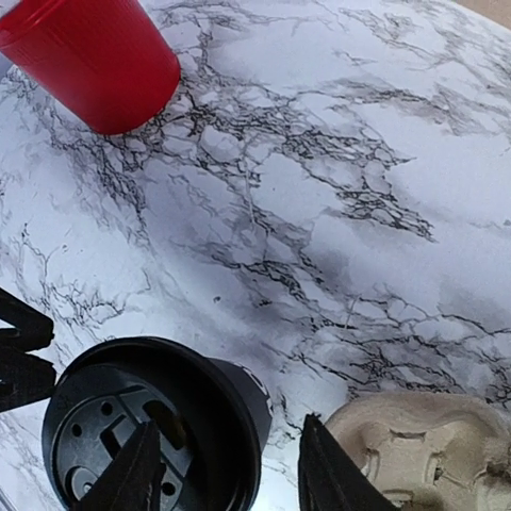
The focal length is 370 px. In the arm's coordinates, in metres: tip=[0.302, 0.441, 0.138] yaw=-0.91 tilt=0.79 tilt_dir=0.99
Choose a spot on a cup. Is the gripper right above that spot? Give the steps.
Cup: at (209, 407)
Going straight down, the gripper lands at: (246, 427)
Offset right in the image ≈ -0.011 m
Offset up in the image ≈ 0.007 m
Image right, in the arm's axes = (cos(yaw), sin(yaw)) = (cos(-0.91), sin(-0.91)) = (0.614, -0.790)
Image up, in the arm's axes = (-sin(yaw), cos(yaw)) = (0.790, 0.614)
Move = offset right × image right + offset up × image up = -0.011 × (0.614, -0.790) + 0.007 × (0.790, 0.614) = (-0.001, 0.013) m
Goal = tip + move = (0.302, 0.441) + (-0.001, 0.013) = (0.301, 0.454) m
Length of the move = √((-0.001)² + 0.013²) = 0.013 m
Lined up (within 0.02 m)? 0.013 < 0.02, so yes
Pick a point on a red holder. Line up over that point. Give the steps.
Red holder: at (98, 53)
Going straight down, the gripper lands at: (246, 427)
Offset right in the image ≈ -0.104 m
Offset up in the image ≈ 0.219 m
Image right, in the arm's axes = (cos(yaw), sin(yaw)) = (cos(-0.91), sin(-0.91)) = (0.614, -0.790)
Image up, in the arm's axes = (-sin(yaw), cos(yaw)) = (0.790, 0.614)
Move = offset right × image right + offset up × image up = -0.104 × (0.614, -0.790) + 0.219 × (0.790, 0.614) = (0.109, 0.217) m
Goal = tip + move = (0.302, 0.441) + (0.109, 0.217) = (0.411, 0.658) m
Length of the move = √(0.109² + 0.217²) = 0.243 m
Lined up to begin with (within 0.02 m)? 0.243 ≥ 0.02, so no
